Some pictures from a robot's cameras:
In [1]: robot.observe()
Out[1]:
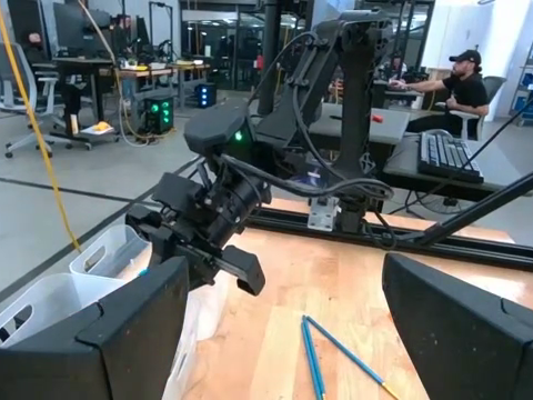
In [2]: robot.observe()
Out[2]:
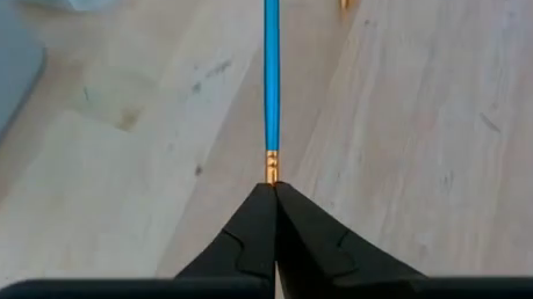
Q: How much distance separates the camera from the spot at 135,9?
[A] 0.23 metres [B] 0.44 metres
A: A
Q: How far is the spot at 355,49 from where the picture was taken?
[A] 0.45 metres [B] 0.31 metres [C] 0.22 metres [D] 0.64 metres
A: C
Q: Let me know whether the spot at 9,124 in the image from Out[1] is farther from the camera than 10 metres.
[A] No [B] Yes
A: A
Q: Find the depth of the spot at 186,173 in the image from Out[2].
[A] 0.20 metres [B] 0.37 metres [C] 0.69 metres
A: A
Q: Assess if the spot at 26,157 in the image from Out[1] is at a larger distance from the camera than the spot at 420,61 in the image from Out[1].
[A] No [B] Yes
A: A
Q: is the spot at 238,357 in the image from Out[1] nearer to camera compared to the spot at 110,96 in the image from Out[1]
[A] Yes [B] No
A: A
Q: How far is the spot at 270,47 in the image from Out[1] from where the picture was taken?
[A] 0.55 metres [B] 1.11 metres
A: B
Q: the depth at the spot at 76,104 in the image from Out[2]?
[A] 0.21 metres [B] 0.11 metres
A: A
